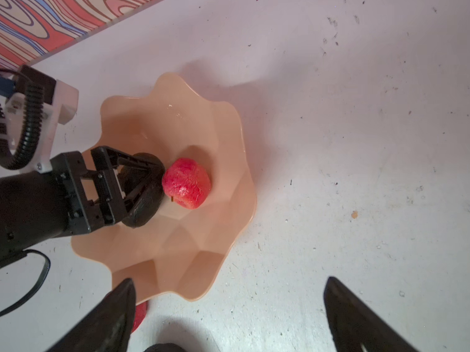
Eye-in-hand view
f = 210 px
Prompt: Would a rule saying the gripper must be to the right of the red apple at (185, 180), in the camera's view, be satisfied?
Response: Yes

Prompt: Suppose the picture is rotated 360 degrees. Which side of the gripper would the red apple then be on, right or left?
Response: Left

